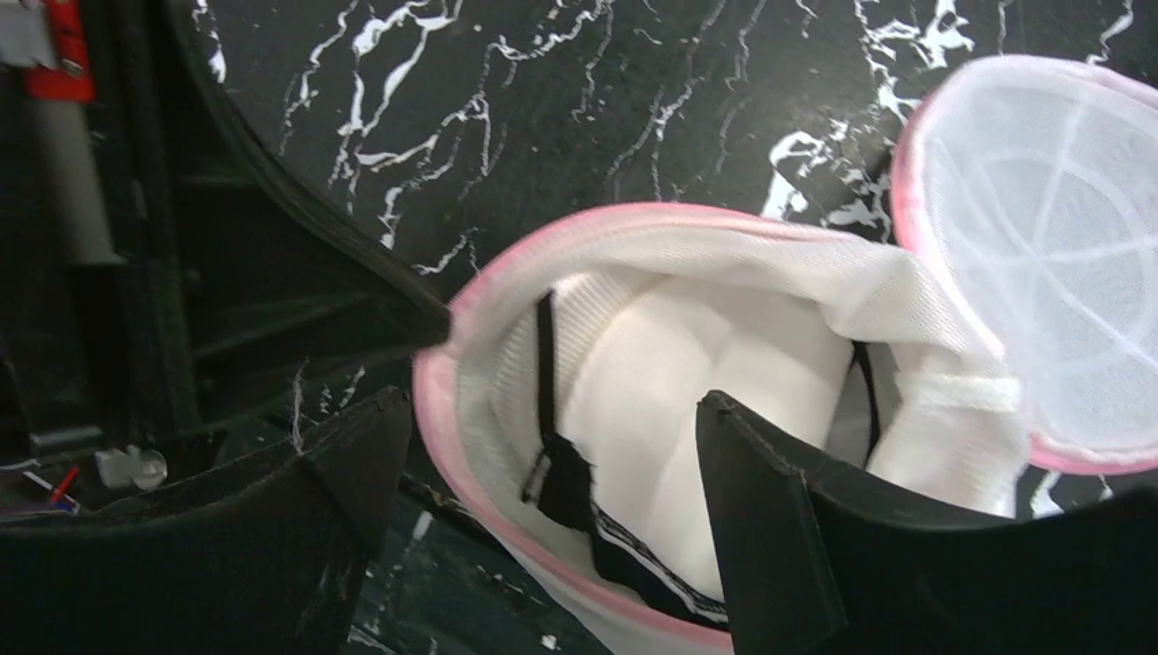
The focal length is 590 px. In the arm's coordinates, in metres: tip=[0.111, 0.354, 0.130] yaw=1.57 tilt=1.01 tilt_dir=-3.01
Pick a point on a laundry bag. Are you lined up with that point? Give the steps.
Laundry bag: pixel (653, 303)
Going straight down, the gripper lands at: (599, 404)
Gap right in the picture ≈ 0.021 m
Gap up in the picture ≈ 0.038 m
Picture right, in the arm's axes = (cos(yaw), sin(yaw)) = (cos(1.57), sin(1.57)) = (0.001, 1.000)
Picture up, in the arm's axes = (-sin(yaw), cos(yaw)) = (-1.000, 0.001)
Move = gap right × picture right + gap up × picture up = 0.021 × (0.001, 1.000) + 0.038 × (-1.000, 0.001) = (-0.038, 0.021) m
Goal = tip + move = (0.111, 0.354) + (-0.038, 0.021) = (0.073, 0.375) m
Distance to move = √((-0.038)² + 0.021²) = 0.043 m
Lined up (within 0.02 m)? 0.043 ≥ 0.02, so no
